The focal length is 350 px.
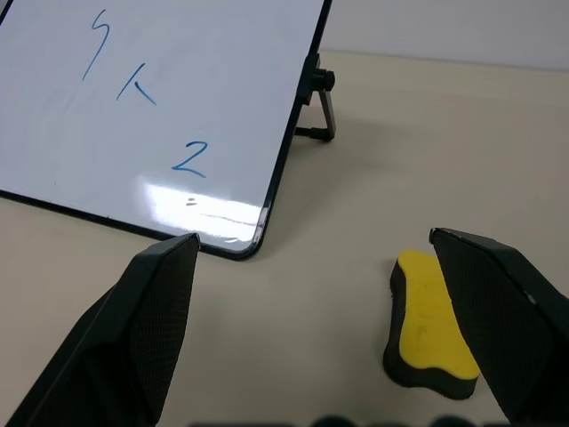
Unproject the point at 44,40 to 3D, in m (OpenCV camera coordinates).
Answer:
(-0.212, -0.156, 0.313)

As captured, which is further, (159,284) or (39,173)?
(39,173)

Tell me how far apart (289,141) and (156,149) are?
100 millimetres

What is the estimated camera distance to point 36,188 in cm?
27.9

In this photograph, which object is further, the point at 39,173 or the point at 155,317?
the point at 39,173

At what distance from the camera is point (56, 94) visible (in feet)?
0.970

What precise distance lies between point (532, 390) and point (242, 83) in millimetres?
245

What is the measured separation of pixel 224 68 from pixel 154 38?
0.073 metres

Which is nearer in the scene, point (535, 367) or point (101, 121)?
point (535, 367)

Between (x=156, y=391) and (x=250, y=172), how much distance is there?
185 millimetres

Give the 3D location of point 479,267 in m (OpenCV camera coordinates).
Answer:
(0.045, 0.012, 0.078)

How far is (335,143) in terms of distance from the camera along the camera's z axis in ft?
1.082

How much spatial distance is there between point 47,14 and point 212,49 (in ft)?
0.580

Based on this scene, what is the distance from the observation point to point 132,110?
0.903ft

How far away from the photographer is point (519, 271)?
0.070 meters

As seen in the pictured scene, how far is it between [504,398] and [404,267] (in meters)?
0.149

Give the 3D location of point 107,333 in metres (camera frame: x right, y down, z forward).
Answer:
(-0.029, 0.020, 0.058)

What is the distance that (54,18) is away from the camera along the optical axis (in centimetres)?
31.6

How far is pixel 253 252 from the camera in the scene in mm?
234

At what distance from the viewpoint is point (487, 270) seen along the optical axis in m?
0.076

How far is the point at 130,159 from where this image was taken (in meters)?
0.266
